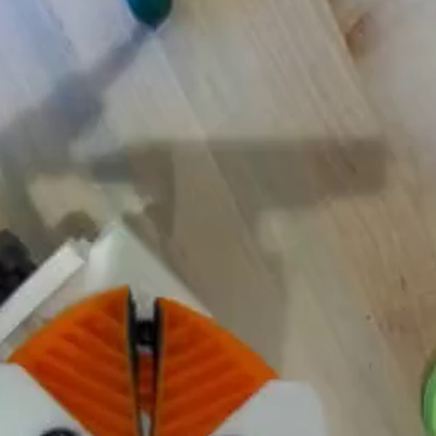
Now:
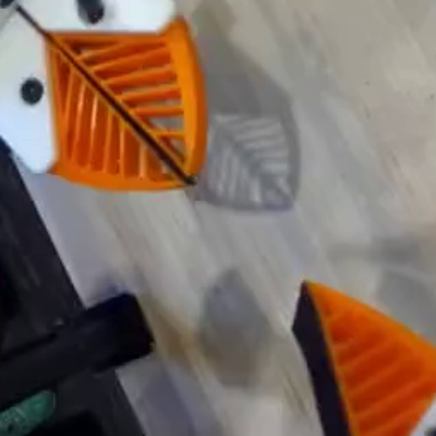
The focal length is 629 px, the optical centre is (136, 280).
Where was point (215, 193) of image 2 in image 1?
hidden
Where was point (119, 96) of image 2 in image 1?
out of view
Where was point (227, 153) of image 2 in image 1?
hidden
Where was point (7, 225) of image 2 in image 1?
out of view
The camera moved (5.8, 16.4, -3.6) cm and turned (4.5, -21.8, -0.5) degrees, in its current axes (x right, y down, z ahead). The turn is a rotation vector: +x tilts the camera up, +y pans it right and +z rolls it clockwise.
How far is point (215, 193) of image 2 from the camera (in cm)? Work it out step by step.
Match in image 1: hidden, so can't triangulate
Depth by eye ~ 41.0 cm
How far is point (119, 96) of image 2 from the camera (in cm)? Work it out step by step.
Match in image 1: out of view, so can't triangulate
Depth by eye ~ 24.2 cm
